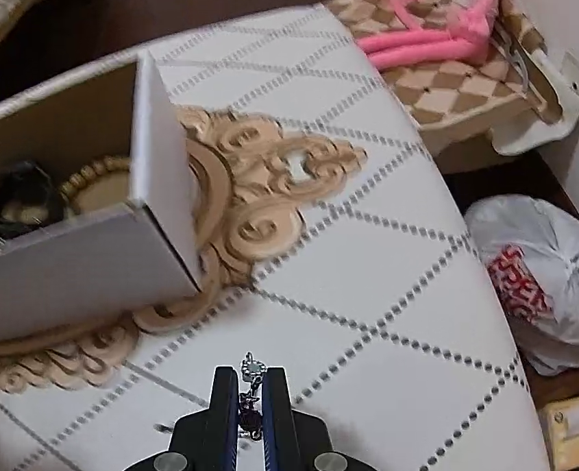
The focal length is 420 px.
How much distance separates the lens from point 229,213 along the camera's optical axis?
0.741 ft

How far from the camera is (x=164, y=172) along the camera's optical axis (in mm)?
180

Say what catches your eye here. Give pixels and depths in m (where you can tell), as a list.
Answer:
- pink plush toy (450, 4)
- white plastic bag (546, 271): 0.453 m
- thin silver chain (251, 388)

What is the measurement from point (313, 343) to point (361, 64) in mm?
212

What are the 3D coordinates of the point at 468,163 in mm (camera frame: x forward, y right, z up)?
(651, 297, 122)

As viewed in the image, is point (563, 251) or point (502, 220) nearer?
point (563, 251)

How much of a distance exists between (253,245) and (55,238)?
0.322 ft

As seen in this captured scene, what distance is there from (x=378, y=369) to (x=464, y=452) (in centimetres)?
5.2

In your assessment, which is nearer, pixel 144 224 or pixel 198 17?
pixel 144 224

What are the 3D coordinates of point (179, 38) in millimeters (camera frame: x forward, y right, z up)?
(358, -98, 187)

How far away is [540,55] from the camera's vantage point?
56.4 cm

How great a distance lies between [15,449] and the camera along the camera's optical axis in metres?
0.159

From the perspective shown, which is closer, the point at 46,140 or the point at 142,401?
the point at 142,401

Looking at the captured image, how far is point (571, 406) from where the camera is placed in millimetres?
441

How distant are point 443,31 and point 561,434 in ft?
2.212

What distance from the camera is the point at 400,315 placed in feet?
0.591

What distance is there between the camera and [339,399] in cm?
16.2

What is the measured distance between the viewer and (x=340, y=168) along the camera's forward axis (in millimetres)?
234
